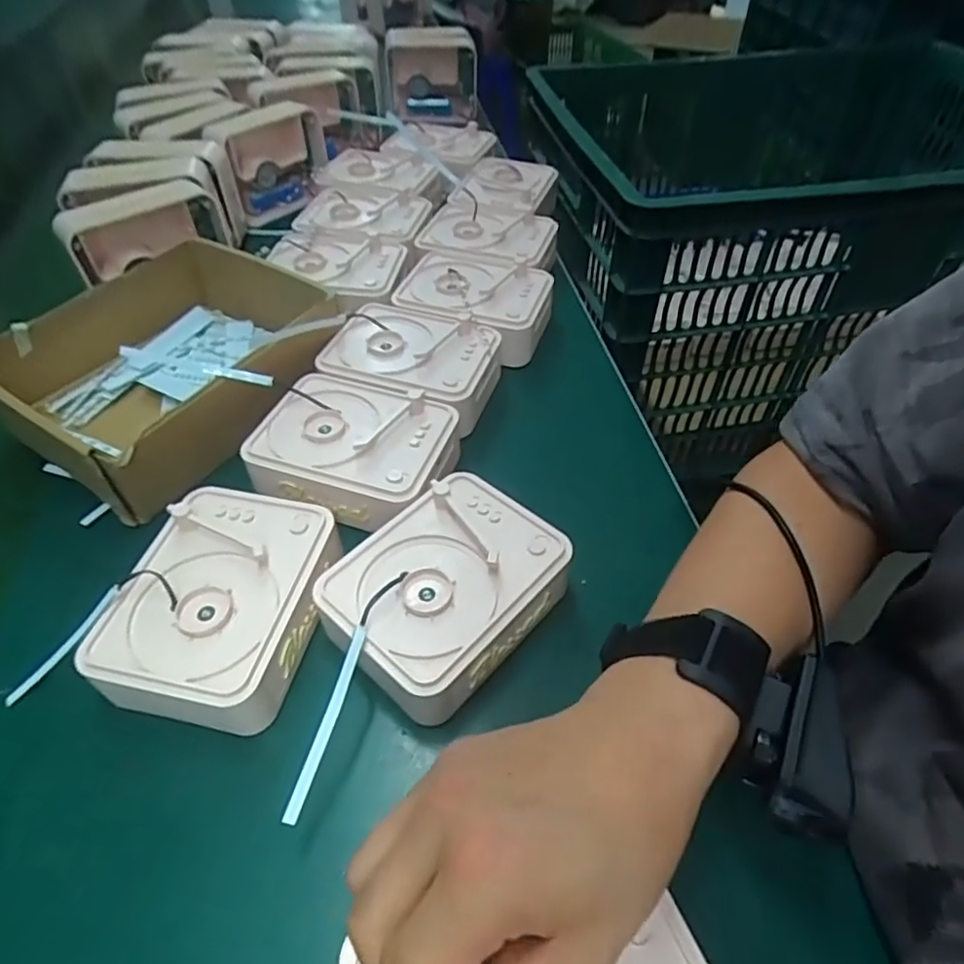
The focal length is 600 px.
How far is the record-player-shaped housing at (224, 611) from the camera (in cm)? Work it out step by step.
Edge pixels: (260, 494), (161, 717)
Physical span ≈ 13.6 cm
Span in pixels = sqrt((260 - 161)^2 + (717 - 494)^2) = 244 px
Depth = focal length * physical span / span in pixels = 600 * 13.6 / 244 = 33.4 cm
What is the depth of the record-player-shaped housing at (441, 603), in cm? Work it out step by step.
Edge pixels: (529, 510), (366, 674)
Physical span ≈ 13.5 cm
Span in pixels = sqrt((529 - 366)^2 + (674 - 510)^2) = 231 px
Depth = focal length * physical span / span in pixels = 600 * 13.5 / 231 = 35.1 cm
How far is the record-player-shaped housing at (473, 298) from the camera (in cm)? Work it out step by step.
Edge pixels: (419, 260), (544, 331)
Physical span ≈ 13.0 cm
Span in pixels = sqrt((544 - 419)^2 + (331 - 260)^2) = 144 px
Depth = focal length * physical span / span in pixels = 600 * 13.0 / 144 = 54.2 cm
